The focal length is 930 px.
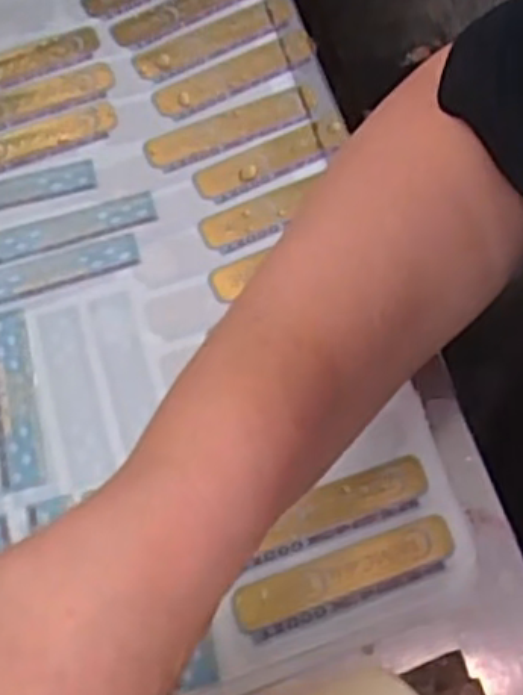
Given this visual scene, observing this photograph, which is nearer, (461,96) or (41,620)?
(41,620)

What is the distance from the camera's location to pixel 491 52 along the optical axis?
0.338 metres

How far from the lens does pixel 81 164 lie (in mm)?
483

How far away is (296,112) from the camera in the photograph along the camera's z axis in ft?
1.612

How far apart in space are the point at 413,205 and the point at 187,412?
0.113 metres

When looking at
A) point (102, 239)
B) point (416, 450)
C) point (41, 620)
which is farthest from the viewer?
point (102, 239)

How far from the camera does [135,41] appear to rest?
0.510 metres

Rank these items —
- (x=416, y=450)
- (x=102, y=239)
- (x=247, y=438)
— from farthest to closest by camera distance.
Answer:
1. (x=102, y=239)
2. (x=416, y=450)
3. (x=247, y=438)

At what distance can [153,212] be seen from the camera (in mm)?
470

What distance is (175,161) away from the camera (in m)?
0.480

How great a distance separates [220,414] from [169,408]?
0.062 ft

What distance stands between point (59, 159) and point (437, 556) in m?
0.269

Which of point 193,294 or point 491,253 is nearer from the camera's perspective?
point 491,253

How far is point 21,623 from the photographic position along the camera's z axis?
0.753ft

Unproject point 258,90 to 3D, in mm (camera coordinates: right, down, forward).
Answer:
(-2, -139, 494)

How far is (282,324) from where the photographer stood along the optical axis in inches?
11.18

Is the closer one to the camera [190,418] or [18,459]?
[190,418]

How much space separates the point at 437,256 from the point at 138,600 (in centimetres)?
15.1

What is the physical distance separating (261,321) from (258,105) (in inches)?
9.46

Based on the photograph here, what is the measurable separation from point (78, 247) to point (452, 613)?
242 millimetres

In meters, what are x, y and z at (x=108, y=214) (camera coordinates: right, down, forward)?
(-0.075, -0.067, 0.471)

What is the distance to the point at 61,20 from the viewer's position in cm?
51.6

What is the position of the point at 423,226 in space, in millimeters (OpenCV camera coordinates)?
(56, -42, 316)
